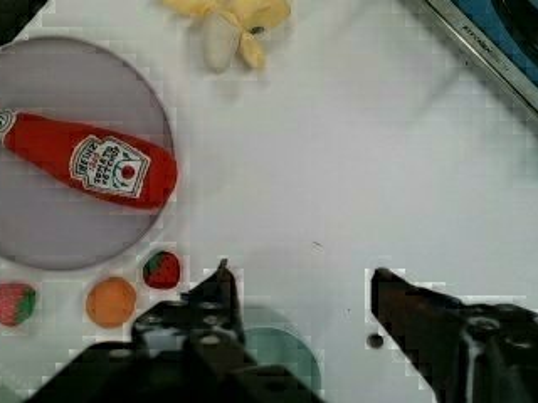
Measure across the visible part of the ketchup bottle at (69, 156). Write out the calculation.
Real size: about 6.1 cm
Edges: (63, 181), (79, 123)
Apparent size = sqrt((79 - 63)^2 + (181 - 123)^2) = 60 px
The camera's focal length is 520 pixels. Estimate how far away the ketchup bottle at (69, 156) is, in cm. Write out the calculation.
Depth = focal length * real size / apparent size = 520 * 6.1 / 60 = 52.9 cm
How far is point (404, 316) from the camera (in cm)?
15.3
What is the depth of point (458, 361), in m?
0.124
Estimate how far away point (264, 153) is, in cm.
57.3
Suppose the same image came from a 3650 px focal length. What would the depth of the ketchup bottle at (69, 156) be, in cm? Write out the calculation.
Depth = focal length * real size / apparent size = 3650 * 6.1 / 60 = 371.1 cm
